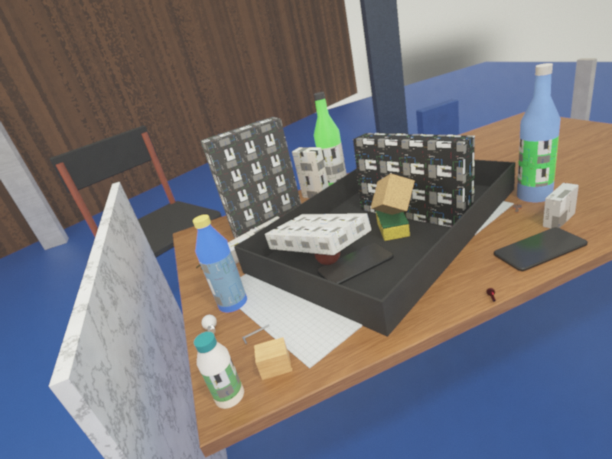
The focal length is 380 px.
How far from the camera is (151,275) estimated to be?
1.05m

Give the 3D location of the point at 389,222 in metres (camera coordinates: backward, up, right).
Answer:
(-0.886, 0.015, 0.193)

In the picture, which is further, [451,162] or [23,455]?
[23,455]

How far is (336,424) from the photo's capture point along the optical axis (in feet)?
3.92

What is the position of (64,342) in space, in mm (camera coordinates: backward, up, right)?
(-476, -141, -301)

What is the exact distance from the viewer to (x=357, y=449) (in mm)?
1111

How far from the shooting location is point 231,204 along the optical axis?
0.99 metres

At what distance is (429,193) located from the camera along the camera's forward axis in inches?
34.77

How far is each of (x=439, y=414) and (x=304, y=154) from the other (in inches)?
34.61

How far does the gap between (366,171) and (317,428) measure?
80.8 cm

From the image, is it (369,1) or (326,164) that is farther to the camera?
(369,1)

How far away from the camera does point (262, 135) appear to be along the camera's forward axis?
3.192 ft

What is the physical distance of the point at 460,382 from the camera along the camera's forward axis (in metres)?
1.23

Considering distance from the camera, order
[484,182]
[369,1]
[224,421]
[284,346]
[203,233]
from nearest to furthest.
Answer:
[224,421] → [284,346] → [203,233] → [484,182] → [369,1]

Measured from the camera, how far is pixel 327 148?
3.706ft

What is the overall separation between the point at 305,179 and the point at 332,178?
0.08m

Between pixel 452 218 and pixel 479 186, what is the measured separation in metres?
0.23

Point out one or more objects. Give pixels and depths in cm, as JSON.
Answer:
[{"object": "box", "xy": [319, 232], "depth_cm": 75.8}, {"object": "phone", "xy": [355, 263], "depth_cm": 82.5}, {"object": "bottle", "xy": [328, 141], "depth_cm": 112.0}]
